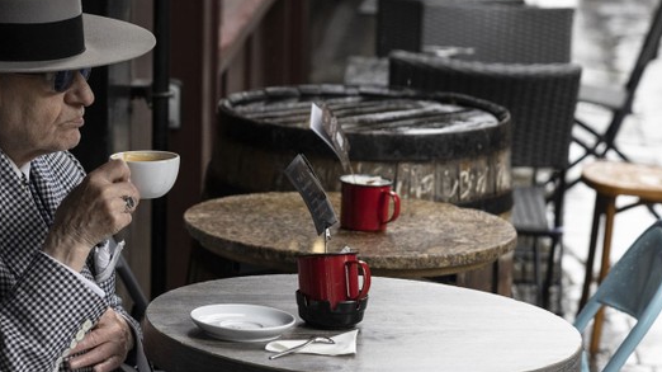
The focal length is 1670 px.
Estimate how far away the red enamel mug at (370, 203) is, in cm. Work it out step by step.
Opposite edges: (340, 203), (401, 203)
Physical span: about 13.4 cm
Span in pixels = 401 - 340 = 61 px
Distance from the camera = focal length * physical span / span in pixels = 1670 * 13.4 / 61 = 366.9 cm
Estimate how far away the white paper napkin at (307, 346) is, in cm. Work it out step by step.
Opposite edges: (265, 351), (358, 339)
Physical span: about 16.1 cm
Span in pixels = sqrt((358 - 265)^2 + (351 - 339)^2) = 94 px
Distance from the camera = focal length * physical span / span in pixels = 1670 * 16.1 / 94 = 286.0 cm
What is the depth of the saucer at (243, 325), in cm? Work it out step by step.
Opposite edges: (190, 319), (296, 325)
Physical span: about 19.0 cm
Span in pixels = sqrt((296 - 190)^2 + (325 - 319)^2) = 106 px
Distance from the camera = focal length * physical span / span in pixels = 1670 * 19.0 / 106 = 299.3 cm
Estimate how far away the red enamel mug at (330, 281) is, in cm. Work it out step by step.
Opposite edges: (298, 278), (371, 278)
Physical span: about 13.0 cm
Span in pixels = 371 - 298 = 73 px
Distance from the camera = focal length * physical span / span in pixels = 1670 * 13.0 / 73 = 297.4 cm
